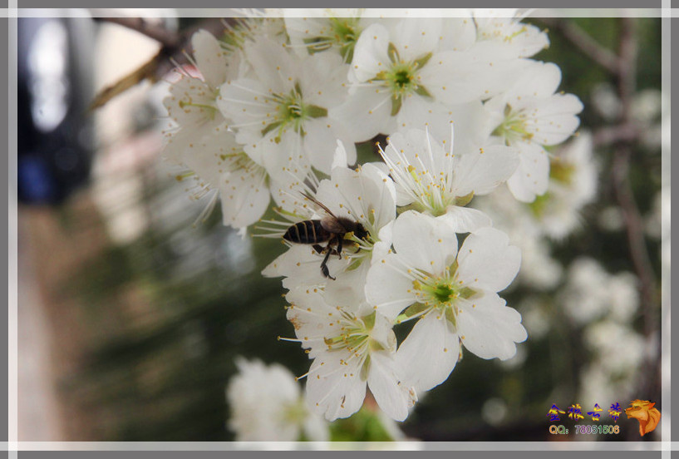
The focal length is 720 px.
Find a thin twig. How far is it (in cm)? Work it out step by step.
Location: (632, 210)
Opposite edges: (622, 17), (656, 400)
Span in the image = sqrt((656 - 622)^2 + (400 - 17)^2) = 385 px
True span: about 9.9 cm
Depth = focal length * true span / span in the image = 720 * 9.9 / 385 = 18.5 cm
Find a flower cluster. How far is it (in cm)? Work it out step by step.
Location: (391, 203)
Opposite edges: (317, 17), (447, 376)
Span in the image = sqrt((447 - 317)^2 + (376 - 17)^2) = 382 px
True span: about 5.6 cm
Depth = focal length * true span / span in the image = 720 * 5.6 / 382 = 10.6 cm
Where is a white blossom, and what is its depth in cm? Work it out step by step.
Location: (445, 295)
Opposite edges: (422, 214), (454, 367)
Span in the image = sqrt((454 - 422)^2 + (367 - 214)^2) = 156 px
True span: about 2.1 cm
Depth = focal length * true span / span in the image = 720 * 2.1 / 156 = 9.7 cm
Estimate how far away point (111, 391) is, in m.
0.23
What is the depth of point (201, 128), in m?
0.12
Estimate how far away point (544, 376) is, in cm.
25.2
